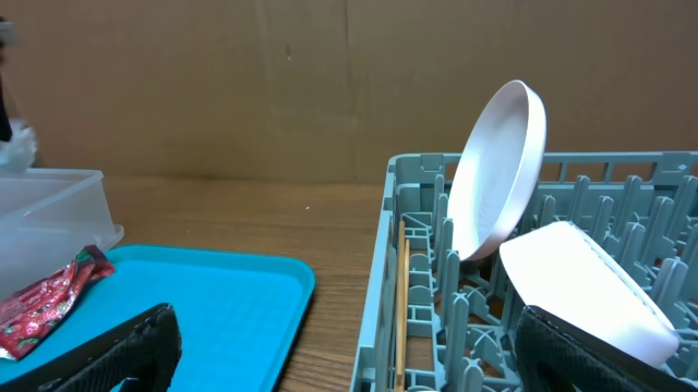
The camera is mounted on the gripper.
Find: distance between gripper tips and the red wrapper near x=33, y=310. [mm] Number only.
411
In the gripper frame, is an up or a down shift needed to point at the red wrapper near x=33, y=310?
down
